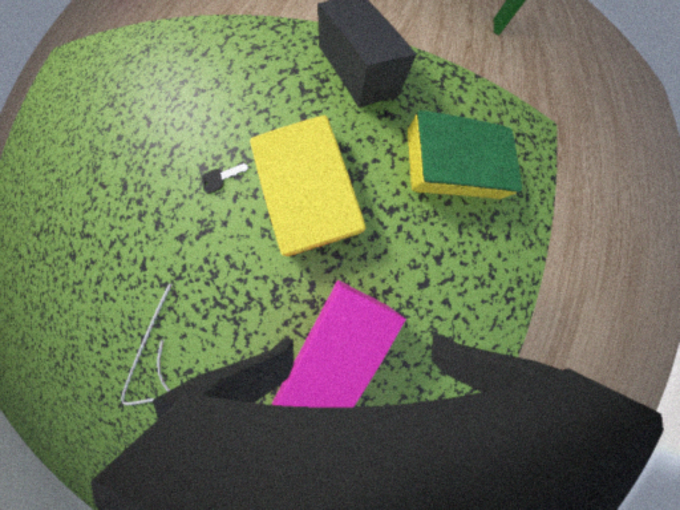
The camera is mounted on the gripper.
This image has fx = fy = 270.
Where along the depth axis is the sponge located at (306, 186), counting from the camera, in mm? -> 218
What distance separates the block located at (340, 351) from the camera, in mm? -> 184
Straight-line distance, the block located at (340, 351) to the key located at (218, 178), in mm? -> 200
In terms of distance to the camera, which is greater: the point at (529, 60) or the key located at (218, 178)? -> point at (529, 60)
